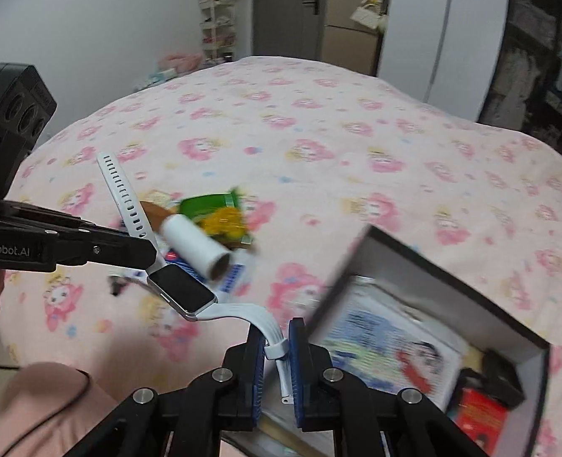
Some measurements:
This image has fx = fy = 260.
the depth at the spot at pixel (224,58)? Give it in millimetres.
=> 2065 millimetres
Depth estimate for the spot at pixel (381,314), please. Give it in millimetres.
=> 255 millimetres
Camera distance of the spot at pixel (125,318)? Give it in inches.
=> 10.4 inches
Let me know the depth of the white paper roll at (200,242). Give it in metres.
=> 0.295 metres
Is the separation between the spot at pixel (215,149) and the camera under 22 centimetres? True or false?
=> false
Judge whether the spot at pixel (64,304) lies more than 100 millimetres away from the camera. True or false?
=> true
